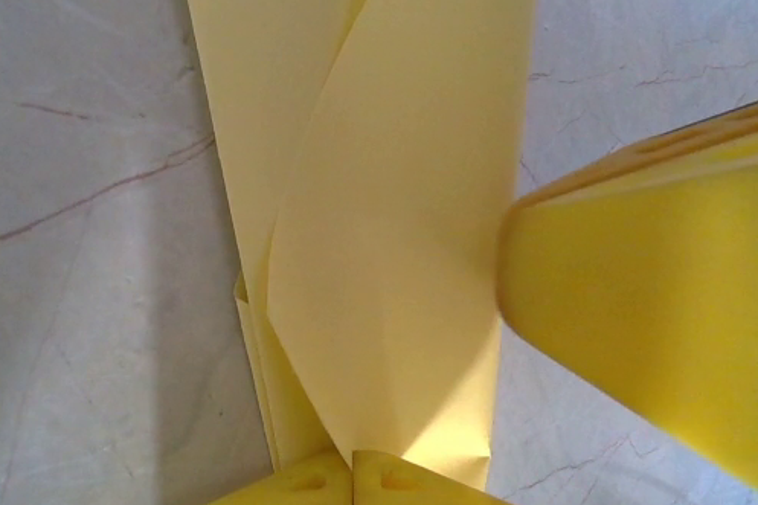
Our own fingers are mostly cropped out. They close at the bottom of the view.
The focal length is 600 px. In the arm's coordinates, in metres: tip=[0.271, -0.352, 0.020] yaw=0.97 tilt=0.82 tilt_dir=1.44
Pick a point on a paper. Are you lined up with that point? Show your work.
Paper: pixel (363, 19)
Where the gripper would land if lowered straight down: (338, 478)
Error right in the image ≈ 0.002 m
Error up in the image ≈ 0.070 m
Image right, in the arm's axes = (cos(yaw), sin(yaw)) = (cos(0.97), sin(0.97)) = (0.565, 0.825)
Image up, in the arm's axes = (-sin(yaw), cos(yaw)) = (-0.825, 0.565)
Move = error right * image right + error up * image up = 0.002 * (0.565, 0.825) + 0.070 * (-0.825, 0.565) = (-0.057, 0.041) m
Goal = tip + move = (0.271, -0.352) + (-0.057, 0.041) = (0.214, -0.311) m
Distance to move = sqrt((-0.057)^2 + 0.041^2) = 0.070 m
Lined up (within 0.02 m)? 0.070 >= 0.02, so no
